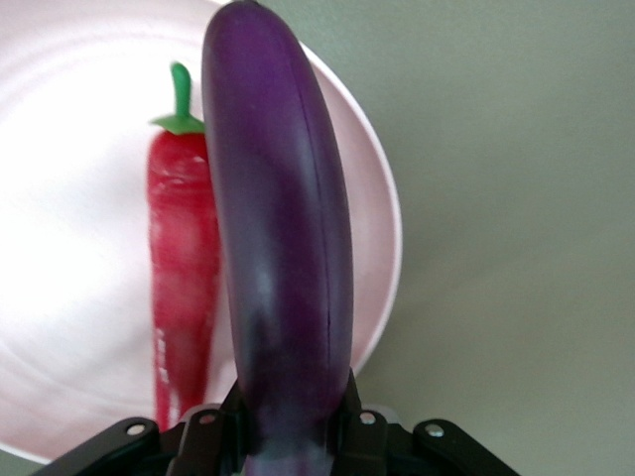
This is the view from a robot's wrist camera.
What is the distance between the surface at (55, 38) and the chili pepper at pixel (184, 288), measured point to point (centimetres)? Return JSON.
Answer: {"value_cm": 9.7}
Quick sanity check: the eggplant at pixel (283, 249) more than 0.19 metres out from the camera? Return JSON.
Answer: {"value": false}
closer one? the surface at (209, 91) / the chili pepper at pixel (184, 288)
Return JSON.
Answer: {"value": "surface at (209, 91)"}
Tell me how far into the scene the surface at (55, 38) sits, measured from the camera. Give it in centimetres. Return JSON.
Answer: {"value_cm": 12.8}
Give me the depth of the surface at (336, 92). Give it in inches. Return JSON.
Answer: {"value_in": 5.7}
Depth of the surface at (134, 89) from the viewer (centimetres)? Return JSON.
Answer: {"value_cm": 14.0}
